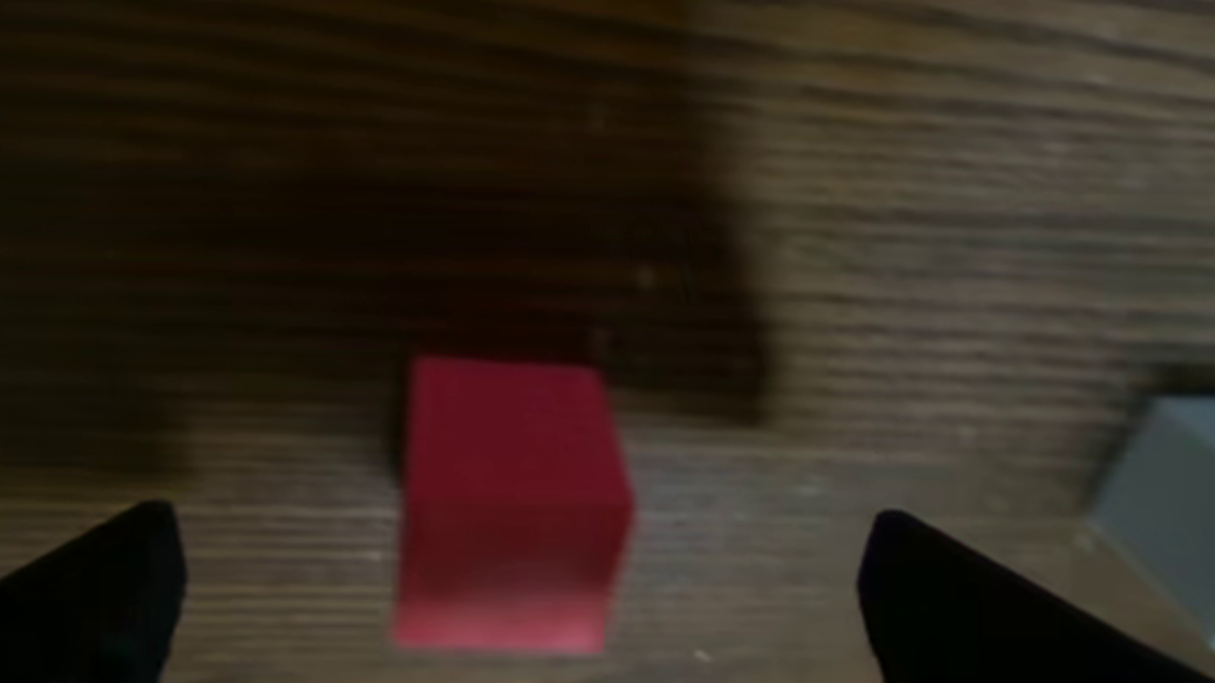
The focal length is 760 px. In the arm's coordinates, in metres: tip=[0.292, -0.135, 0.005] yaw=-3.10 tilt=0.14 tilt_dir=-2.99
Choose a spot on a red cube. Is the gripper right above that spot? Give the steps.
Red cube: at (516, 474)
Spot straight below the gripper: (514, 556)
Gap right in the image ≈ 0.000 m
Gap up in the image ≈ 0.016 m
Image right, in the arm's axes = (cos(yaw), sin(yaw)) = (cos(-3.10), sin(-3.10)) = (-0.999, -0.042)
Image up, in the arm's axes = (-sin(yaw), cos(yaw)) = (0.042, -0.999)
Move = gap right × image right + gap up × image up = 0.000 × (-0.999, -0.042) + 0.016 × (0.042, -0.999) = (0.001, -0.016) m
New position = tip + move = (0.292, -0.135) + (0.001, -0.016) = (0.293, -0.151) m
Distance to move = √(0.001² + (-0.016)²) = 0.016 m
Lined up (within 0.02 m)? 0.016 < 0.02, so yes
